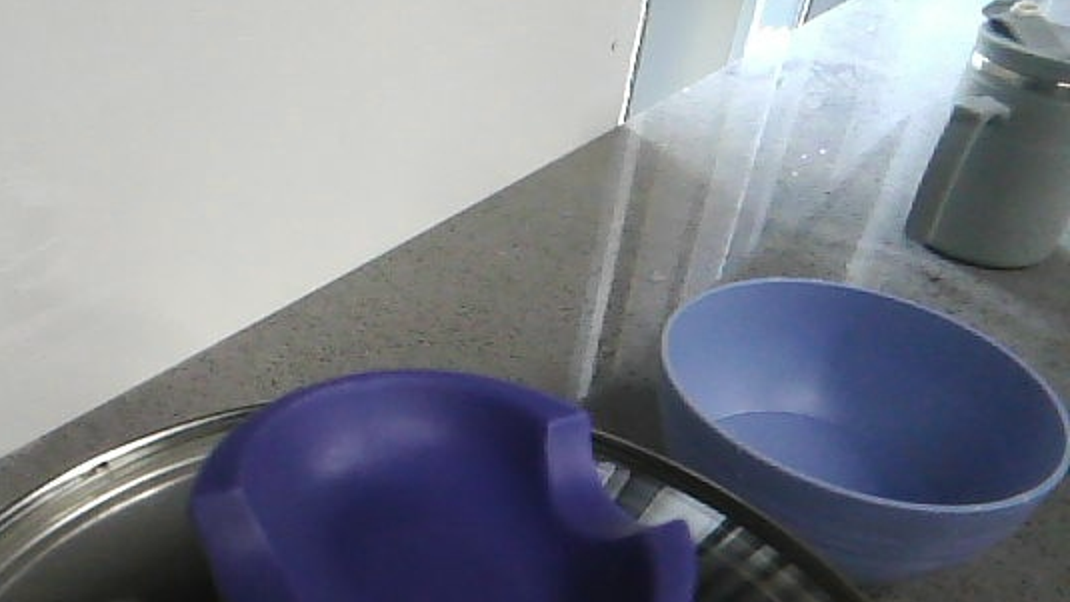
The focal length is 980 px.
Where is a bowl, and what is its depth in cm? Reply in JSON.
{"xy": [881, 427], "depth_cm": 43.3}
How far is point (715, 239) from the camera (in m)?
0.611
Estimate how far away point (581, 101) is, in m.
0.687
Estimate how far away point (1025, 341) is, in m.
0.536
